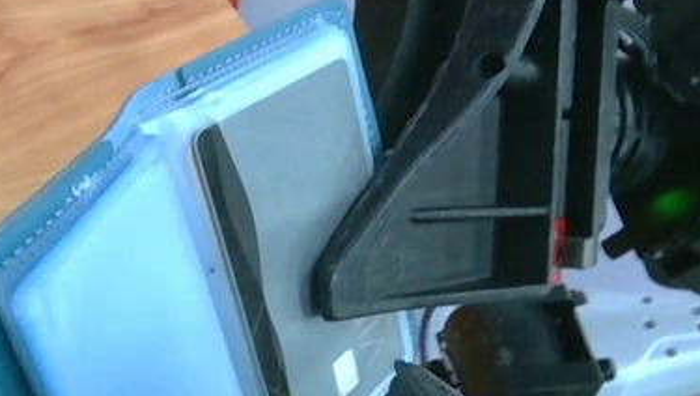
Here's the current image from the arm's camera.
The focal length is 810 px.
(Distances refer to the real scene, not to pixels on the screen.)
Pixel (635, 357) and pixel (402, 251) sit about 29.7 centimetres from each other.
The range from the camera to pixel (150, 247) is 13.0 centimetres.
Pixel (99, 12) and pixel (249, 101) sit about 38.2 centimetres from each other.
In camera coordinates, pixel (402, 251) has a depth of 20.7 centimetres.
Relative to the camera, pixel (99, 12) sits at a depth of 51.1 centimetres.
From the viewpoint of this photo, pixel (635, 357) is 45.8 centimetres away.
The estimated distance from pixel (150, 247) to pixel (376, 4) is 14.6 centimetres.
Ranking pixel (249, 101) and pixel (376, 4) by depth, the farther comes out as pixel (376, 4).
